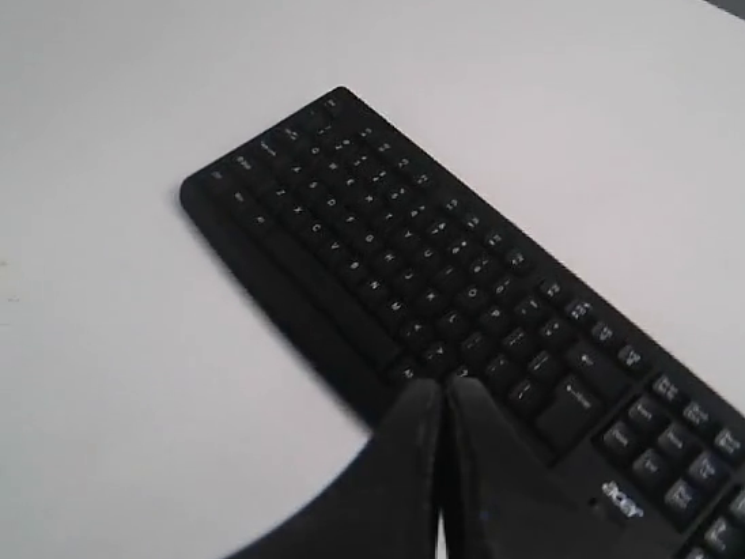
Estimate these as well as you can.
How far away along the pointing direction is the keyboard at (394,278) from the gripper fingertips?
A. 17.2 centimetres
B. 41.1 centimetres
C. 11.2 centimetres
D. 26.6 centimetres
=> D
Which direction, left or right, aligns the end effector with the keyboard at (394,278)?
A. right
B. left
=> B
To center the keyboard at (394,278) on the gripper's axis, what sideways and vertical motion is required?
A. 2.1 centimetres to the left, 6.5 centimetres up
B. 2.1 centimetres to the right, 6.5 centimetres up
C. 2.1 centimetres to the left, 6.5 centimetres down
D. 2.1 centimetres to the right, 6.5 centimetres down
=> C
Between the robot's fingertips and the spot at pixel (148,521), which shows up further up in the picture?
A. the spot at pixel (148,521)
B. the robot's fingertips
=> B
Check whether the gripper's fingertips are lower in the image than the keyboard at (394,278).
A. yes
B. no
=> A
